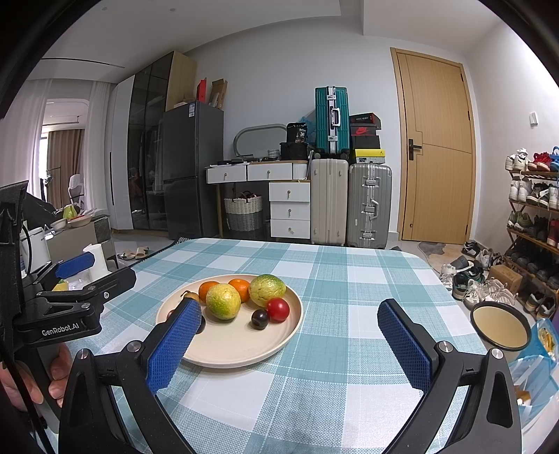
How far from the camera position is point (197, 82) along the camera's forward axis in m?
2.062

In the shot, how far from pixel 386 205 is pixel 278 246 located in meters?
1.295

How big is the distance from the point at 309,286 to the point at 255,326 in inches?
5.78

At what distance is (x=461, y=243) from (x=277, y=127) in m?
2.422

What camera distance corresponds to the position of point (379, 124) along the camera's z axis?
161.9 centimetres

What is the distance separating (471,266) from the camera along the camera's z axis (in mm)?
1207

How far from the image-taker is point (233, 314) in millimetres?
261

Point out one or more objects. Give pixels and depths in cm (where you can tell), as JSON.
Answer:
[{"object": "dark round fruit", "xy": [260, 319], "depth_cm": 25.3}, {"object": "cream plate", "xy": [245, 349], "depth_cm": 22.5}, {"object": "cream bowl", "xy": [500, 330]}]

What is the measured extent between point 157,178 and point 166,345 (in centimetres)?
270.5

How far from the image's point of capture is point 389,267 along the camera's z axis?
439mm

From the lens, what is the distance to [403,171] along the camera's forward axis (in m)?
1.881

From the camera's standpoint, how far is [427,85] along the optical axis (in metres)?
1.488

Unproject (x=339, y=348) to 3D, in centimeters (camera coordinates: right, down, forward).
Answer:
(5.9, 12.6, 23.0)

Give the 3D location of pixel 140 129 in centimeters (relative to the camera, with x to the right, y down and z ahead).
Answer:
(-192.0, -144.9, 197.8)

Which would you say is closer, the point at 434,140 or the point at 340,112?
the point at 340,112

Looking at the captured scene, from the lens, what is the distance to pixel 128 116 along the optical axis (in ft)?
6.348

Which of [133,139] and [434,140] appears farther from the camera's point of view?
[133,139]

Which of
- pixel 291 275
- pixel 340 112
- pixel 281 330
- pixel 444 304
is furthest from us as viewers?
pixel 340 112
